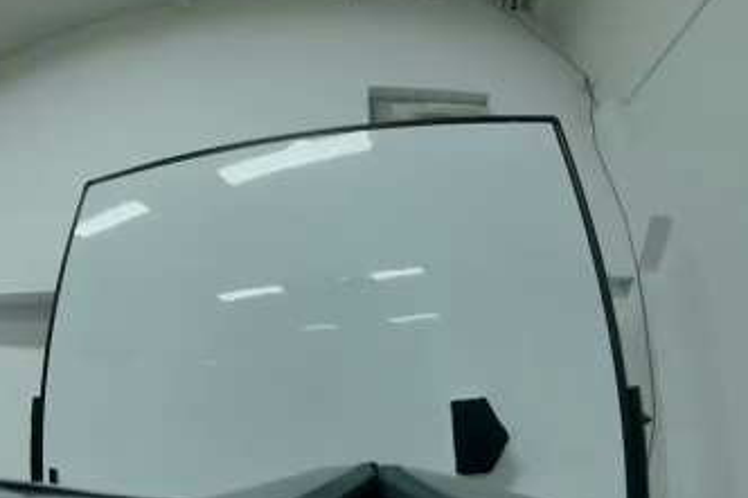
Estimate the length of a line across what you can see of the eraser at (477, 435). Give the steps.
Actual span ≈ 8.2 cm
Opposite edges: (452, 438), (509, 433)
Apparent span = √((509 - 452)² + (438 - 433)²) = 57 px
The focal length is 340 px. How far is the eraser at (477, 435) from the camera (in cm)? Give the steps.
Depth = focal length × actual span / apparent span = 340 × 8.2 / 57 = 48.9 cm
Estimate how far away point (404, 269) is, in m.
0.578
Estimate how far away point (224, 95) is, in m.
1.083
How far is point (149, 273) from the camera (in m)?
0.619
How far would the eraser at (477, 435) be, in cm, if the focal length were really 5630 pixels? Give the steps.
Depth = focal length × actual span / apparent span = 5630 × 8.2 / 57 = 809.9 cm
